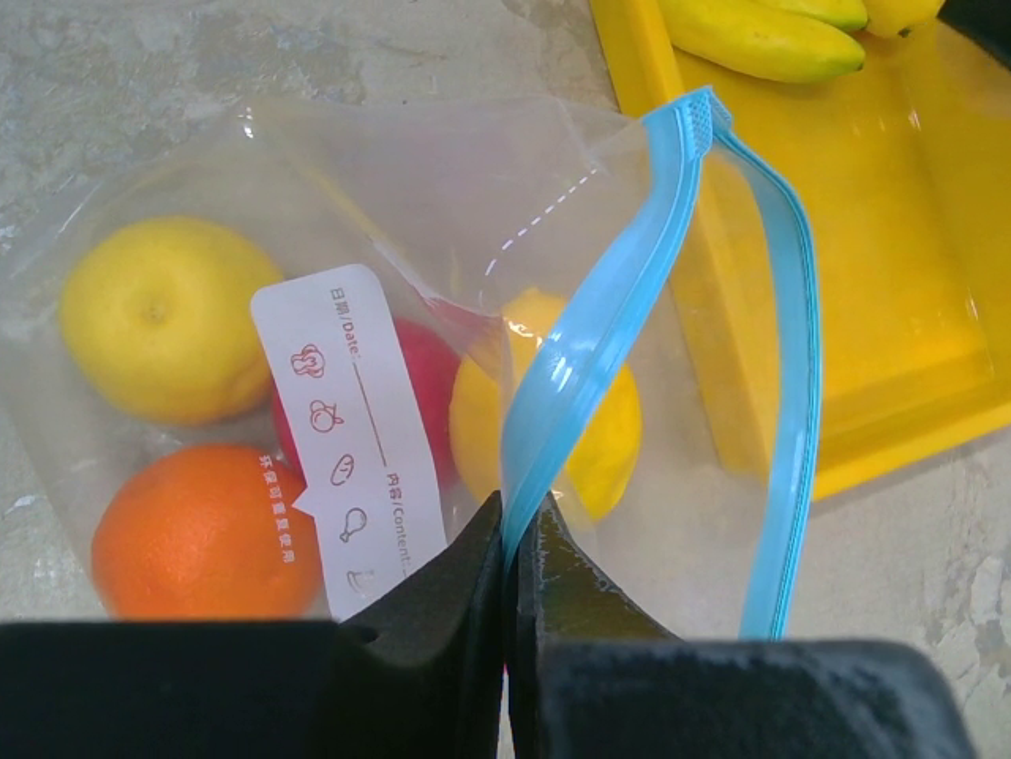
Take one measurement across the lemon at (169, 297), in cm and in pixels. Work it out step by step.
Actual span: about 7.2 cm
Edges: (155, 420), (179, 218)
Span in the image = sqrt((179 - 155)^2 + (420 - 218)^2) = 203 px
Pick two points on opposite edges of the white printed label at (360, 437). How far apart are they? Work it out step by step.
Actual span: about 3.5 cm
Edges: (298, 454), (421, 422)
Span in the image = sqrt((421 - 298)^2 + (454 - 422)^2) = 127 px
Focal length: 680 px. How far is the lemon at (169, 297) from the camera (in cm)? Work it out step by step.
Distance = focal length * actual span / span in the image = 680 * 7.2 / 203 = 24.1 cm
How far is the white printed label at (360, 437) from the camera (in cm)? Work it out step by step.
Distance = focal length * actual span / span in the image = 680 * 3.5 / 127 = 18.7 cm
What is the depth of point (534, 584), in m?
0.090
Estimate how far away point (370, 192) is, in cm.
32.0
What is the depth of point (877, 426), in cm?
38.7
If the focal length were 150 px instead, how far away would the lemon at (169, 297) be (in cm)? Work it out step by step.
Distance = focal length * actual span / span in the image = 150 * 7.2 / 203 = 5.3 cm
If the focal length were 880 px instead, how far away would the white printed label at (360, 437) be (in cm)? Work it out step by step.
Distance = focal length * actual span / span in the image = 880 * 3.5 / 127 = 24.3 cm
